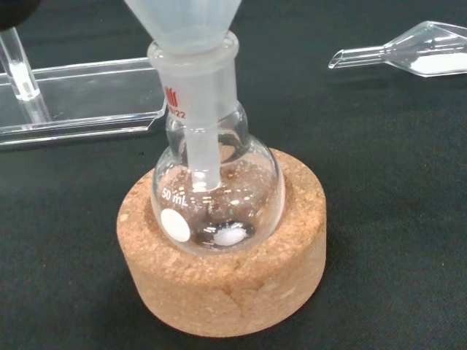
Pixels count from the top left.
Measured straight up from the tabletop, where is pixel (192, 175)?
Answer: Pixel (192, 175) is 5.1 cm above the tabletop.
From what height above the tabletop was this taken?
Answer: The lens's height over the tabletop is 13.8 cm.
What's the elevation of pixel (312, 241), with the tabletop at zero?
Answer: Relative to the tabletop, the height of pixel (312, 241) is 2.8 cm.
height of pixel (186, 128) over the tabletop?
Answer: Measured up from the tabletop, pixel (186, 128) is at 6.7 cm.
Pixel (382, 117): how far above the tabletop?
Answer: Measured up from the tabletop, pixel (382, 117) is at 0.0 cm.
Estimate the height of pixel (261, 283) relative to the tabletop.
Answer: Relative to the tabletop, the height of pixel (261, 283) is 2.5 cm.
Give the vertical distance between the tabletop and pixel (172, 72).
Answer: Measured up from the tabletop, pixel (172, 72) is at 8.6 cm.
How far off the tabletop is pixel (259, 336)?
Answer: Measured up from the tabletop, pixel (259, 336) is at 0.0 cm.
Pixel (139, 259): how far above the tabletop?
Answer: Relative to the tabletop, the height of pixel (139, 259) is 3.0 cm.
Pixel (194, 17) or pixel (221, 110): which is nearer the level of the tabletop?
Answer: Of pixel (194, 17) and pixel (221, 110), pixel (221, 110) is lower.
